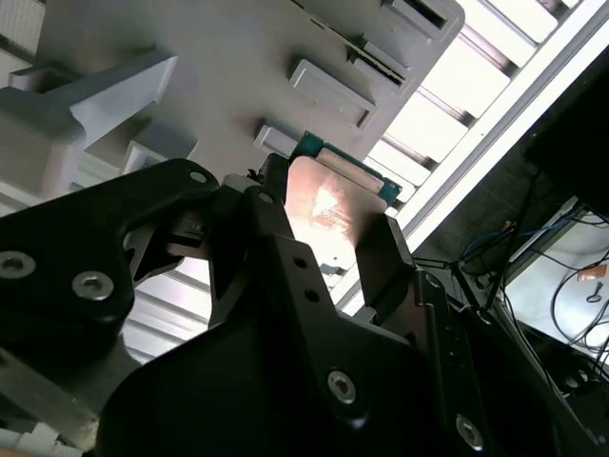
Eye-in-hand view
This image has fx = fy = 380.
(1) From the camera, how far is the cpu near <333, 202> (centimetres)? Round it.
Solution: About 15 cm from the camera.
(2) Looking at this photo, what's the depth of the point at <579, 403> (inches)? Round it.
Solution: About 62 in.
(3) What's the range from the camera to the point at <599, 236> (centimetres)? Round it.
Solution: Roughly 114 cm.
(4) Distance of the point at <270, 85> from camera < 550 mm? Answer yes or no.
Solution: yes
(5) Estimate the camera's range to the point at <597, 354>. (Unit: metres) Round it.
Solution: 1.44 m or so.
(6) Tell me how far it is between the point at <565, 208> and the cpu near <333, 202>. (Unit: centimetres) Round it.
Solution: Close to 106 cm.
